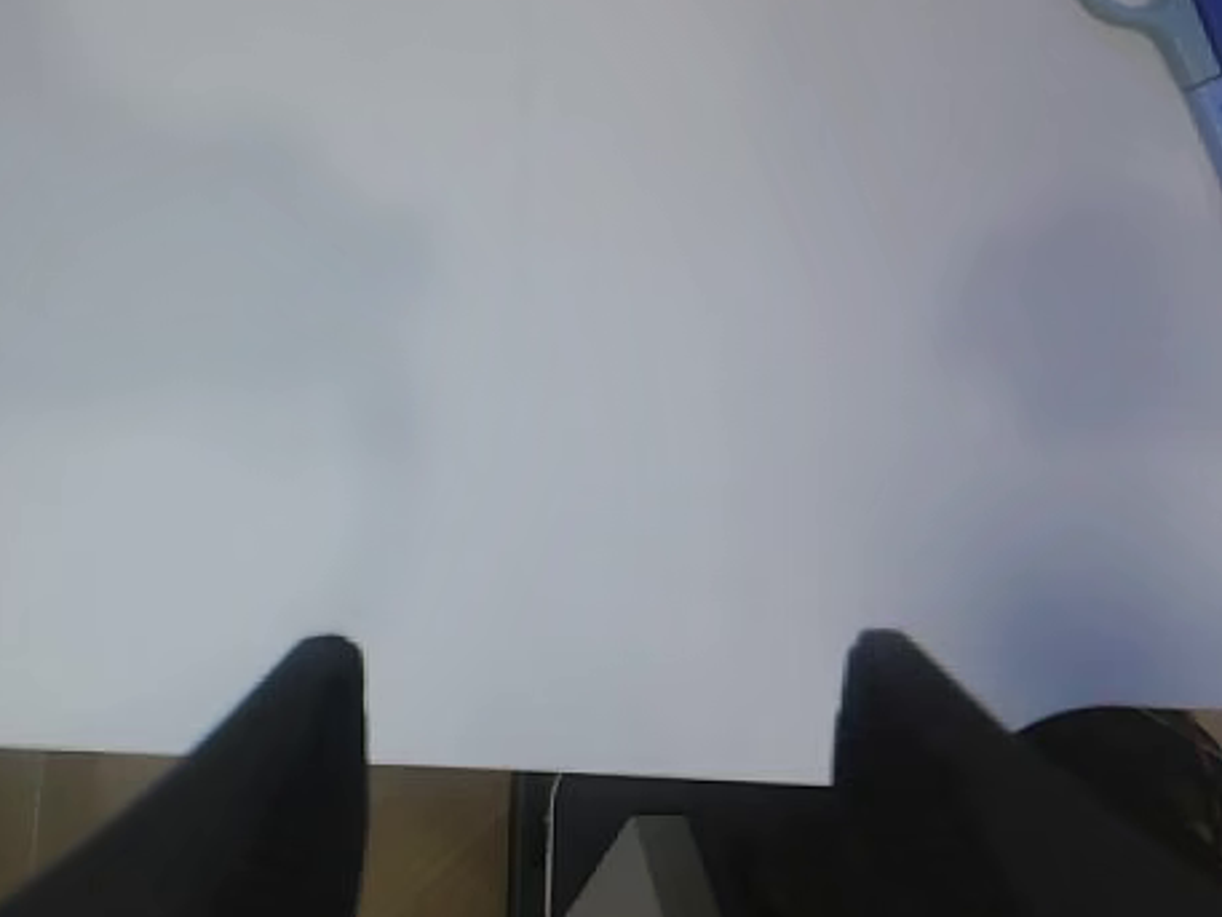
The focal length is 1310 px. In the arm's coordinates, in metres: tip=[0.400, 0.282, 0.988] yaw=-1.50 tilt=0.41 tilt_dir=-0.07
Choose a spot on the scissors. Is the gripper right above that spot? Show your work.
Scissors: pixel (1191, 14)
Where the gripper would land: (533, 527)
Gap right in the picture ~ 0.172 m
Gap up in the picture ~ 0.138 m
Picture right, in the arm's axes = (cos(yaw), sin(yaw)) = (cos(-1.50), sin(-1.50)) = (0.071, -0.997)
Picture up, in the arm's axes = (-sin(yaw), cos(yaw)) = (0.997, 0.071)
Move = gap right * picture right + gap up * picture up = 0.172 * (0.071, -0.997) + 0.138 * (0.997, 0.071) = (0.150, -0.162) m
New position = tip + move = (0.400, 0.282) + (0.150, -0.162) = (0.550, 0.120) m
Length of the move = sqrt(0.150**2 + (-0.162)**2) = 0.221 m
Lined up (within 0.02 m)? 0.221 >= 0.02, so no
